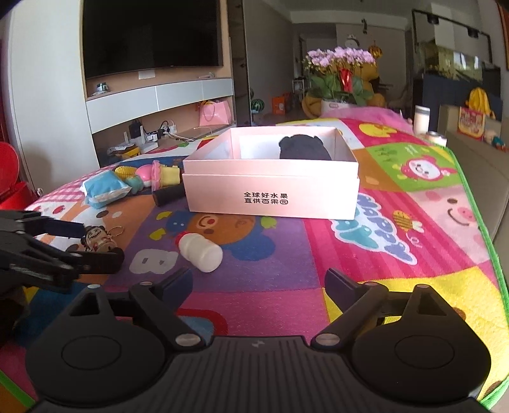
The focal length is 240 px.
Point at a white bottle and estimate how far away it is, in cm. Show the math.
Position in the image: (200, 252)
Edges: (190, 263), (209, 239)
Apparent size = sqrt((209 - 190)^2 + (263 - 239)^2) = 31 px
Physical size ≈ 2.6 cm
Depth = focal length * physical size / apparent size = 240 * 2.6 / 31 = 20.1 cm
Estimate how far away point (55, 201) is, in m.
0.360
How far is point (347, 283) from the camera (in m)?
0.105
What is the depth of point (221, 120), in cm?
228.8
